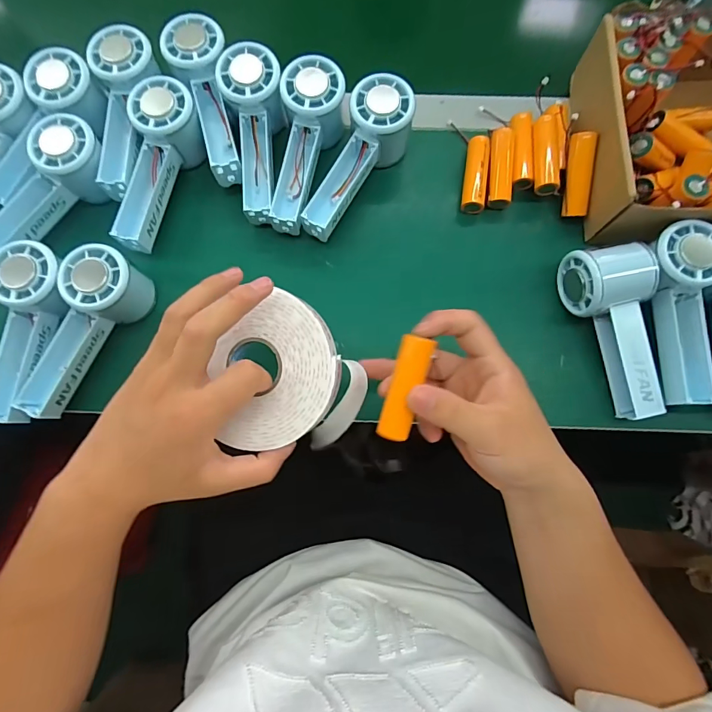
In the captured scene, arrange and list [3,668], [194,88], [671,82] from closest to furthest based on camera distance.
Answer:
[3,668] < [671,82] < [194,88]

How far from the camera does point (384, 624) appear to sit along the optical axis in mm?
345

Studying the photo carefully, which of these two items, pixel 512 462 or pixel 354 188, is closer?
pixel 512 462

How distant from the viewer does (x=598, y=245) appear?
0.38 meters

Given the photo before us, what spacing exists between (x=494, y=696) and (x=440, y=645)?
5.7cm

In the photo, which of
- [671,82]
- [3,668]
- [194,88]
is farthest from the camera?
[194,88]

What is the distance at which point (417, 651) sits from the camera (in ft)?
1.02

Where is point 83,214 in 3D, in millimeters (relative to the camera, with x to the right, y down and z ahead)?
(-272, -142, 409)

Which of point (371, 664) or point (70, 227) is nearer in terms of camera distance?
point (371, 664)

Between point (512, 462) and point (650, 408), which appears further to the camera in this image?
point (650, 408)

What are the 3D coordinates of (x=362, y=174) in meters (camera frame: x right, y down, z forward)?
(0.006, -0.169, 0.381)

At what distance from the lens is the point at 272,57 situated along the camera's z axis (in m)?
0.37

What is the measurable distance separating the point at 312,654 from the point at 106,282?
336mm

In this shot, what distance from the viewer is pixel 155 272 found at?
40.1 cm

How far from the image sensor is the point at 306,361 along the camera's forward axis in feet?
0.95

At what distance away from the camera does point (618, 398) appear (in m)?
0.36

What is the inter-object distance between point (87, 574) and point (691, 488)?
4.434ft

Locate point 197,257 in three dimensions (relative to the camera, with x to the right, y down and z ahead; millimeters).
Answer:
(-159, -99, 411)

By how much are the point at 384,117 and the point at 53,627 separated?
462 millimetres

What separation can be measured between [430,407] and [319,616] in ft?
0.71

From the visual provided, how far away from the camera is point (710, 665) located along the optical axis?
0.94 meters

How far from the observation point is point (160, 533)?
3.182 feet

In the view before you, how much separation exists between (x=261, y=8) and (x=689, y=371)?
4.051 feet
